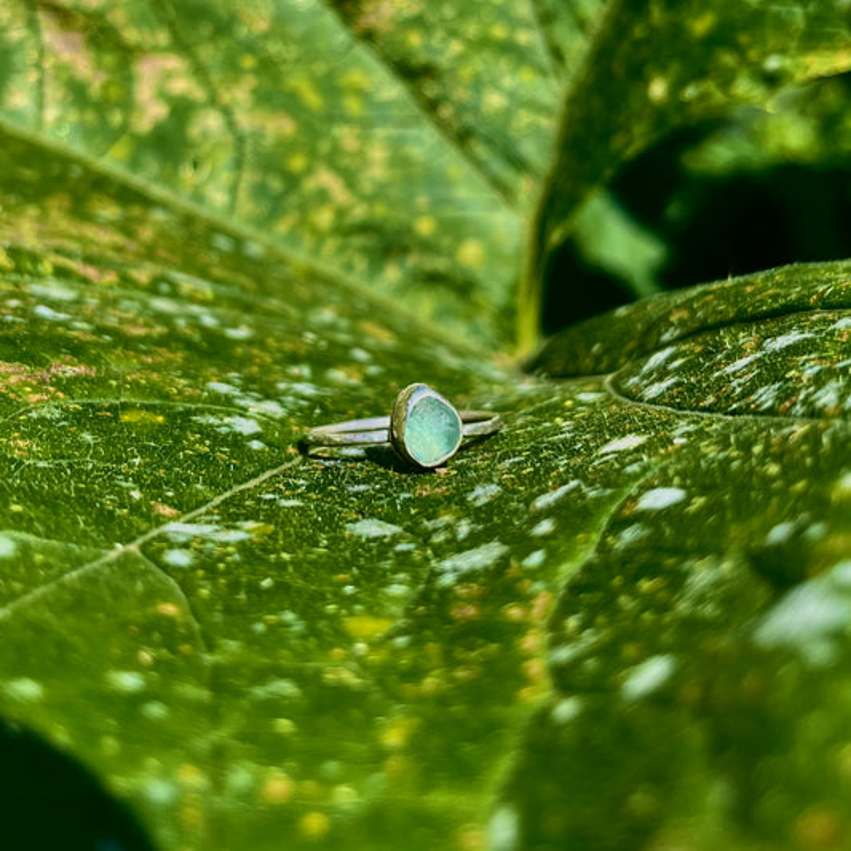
Question: camera to the silver bezel setting @ x=403, y=417 distance pls
Spell it out.
Answer: fifteen centimetres

